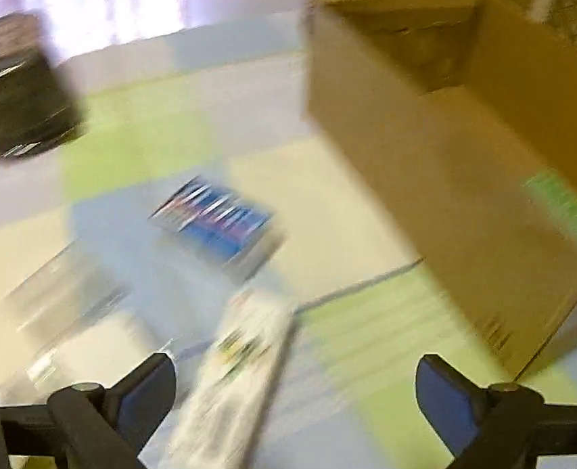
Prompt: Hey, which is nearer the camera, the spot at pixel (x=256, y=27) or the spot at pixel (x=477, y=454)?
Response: The spot at pixel (x=477, y=454) is closest.

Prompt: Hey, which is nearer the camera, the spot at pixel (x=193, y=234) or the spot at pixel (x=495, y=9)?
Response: The spot at pixel (x=193, y=234) is closest.

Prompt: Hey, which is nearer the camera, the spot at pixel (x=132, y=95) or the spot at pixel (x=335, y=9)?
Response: The spot at pixel (x=335, y=9) is closest.

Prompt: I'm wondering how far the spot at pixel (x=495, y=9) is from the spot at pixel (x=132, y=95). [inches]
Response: I get 16.0 inches.

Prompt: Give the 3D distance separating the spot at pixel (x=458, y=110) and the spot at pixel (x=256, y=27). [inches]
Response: approx 11.9 inches

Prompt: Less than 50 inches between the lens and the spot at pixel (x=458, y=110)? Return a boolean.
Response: True

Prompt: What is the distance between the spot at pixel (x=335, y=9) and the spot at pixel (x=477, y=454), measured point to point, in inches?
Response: The distance is about 16.8 inches.

